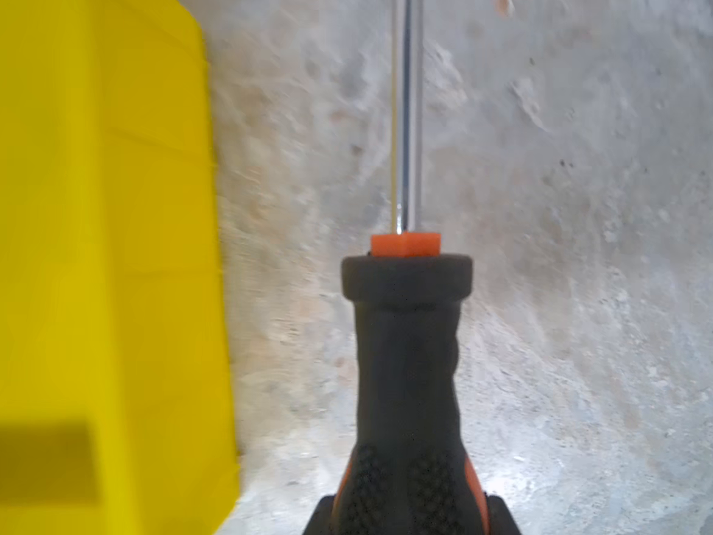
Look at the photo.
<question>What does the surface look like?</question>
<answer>Mottled grey, like worn concrete</answer>
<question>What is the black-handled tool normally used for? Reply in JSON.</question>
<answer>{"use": "turning screws"}</answer>
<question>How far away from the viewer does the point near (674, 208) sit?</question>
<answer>155 mm.</answer>
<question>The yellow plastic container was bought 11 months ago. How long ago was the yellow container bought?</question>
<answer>It was bought 11 months ago.</answer>
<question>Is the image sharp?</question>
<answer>No, somewhat soft and blurry</answer>
